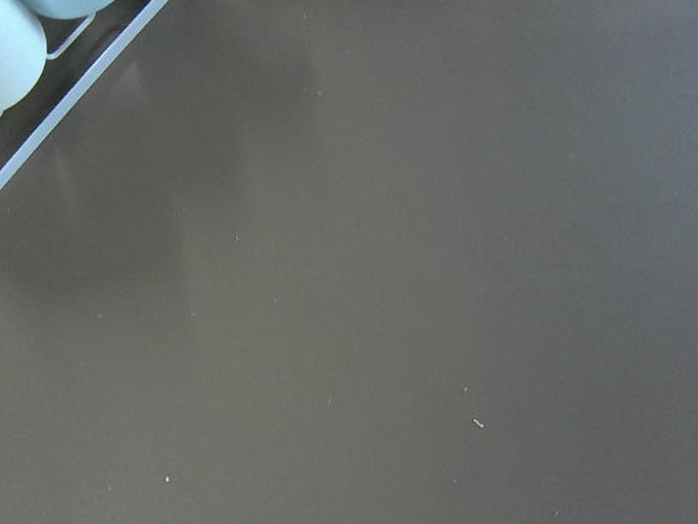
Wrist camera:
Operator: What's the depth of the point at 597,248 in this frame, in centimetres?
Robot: 41.5 centimetres
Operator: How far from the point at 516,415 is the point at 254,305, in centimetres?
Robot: 18.7 centimetres
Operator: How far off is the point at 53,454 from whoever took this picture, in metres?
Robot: 0.392 metres
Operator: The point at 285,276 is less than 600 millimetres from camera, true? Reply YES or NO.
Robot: YES
